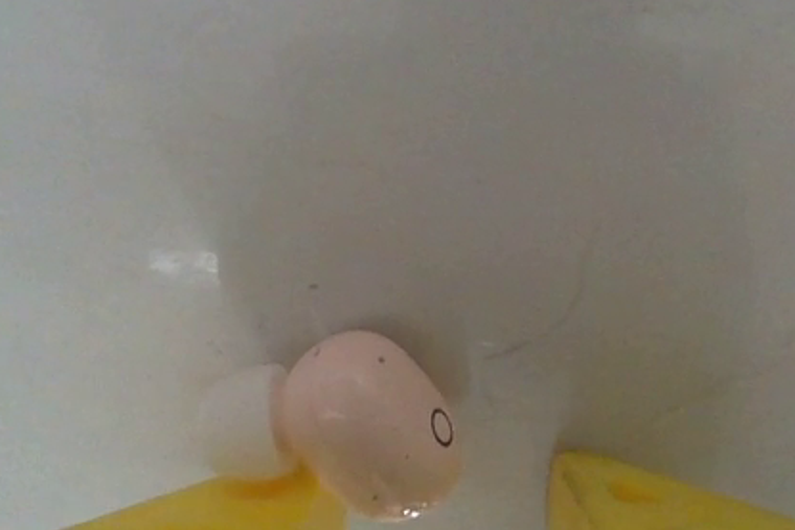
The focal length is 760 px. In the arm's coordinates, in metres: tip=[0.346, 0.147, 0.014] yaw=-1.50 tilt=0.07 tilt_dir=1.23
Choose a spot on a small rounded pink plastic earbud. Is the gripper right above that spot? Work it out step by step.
Small rounded pink plastic earbud: at (376, 423)
Where the gripper would land: (449, 484)
Offset right in the image ≈ -0.008 m
Offset up in the image ≈ 0.020 m
Image right, in the arm's axes = (cos(yaw), sin(yaw)) = (cos(-1.50), sin(-1.50)) = (0.071, -0.997)
Image up, in the arm's axes = (-sin(yaw), cos(yaw)) = (0.997, 0.071)
Move = offset right × image right + offset up × image up = -0.008 × (0.071, -0.997) + 0.020 × (0.997, 0.071) = (0.019, 0.009) m
Target = tip + move = (0.346, 0.147) + (0.019, 0.009) = (0.365, 0.156) m
Length of the move = √(0.019² + 0.009²) = 0.021 m
Lined up (within 0.02 m)? 0.021 ≥ 0.02, so no
